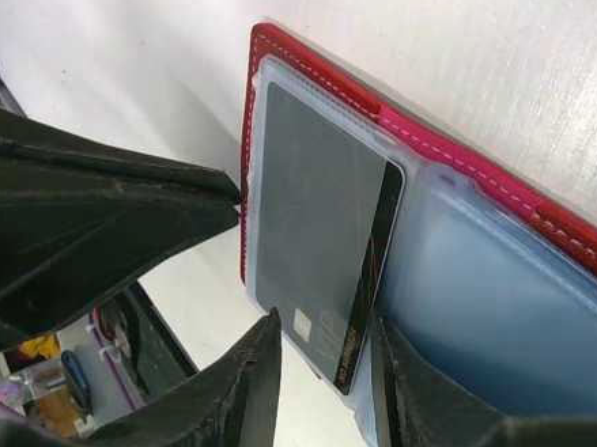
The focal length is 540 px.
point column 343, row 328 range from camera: 16 centimetres.
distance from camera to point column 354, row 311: 15 centimetres.
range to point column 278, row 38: 15 centimetres.
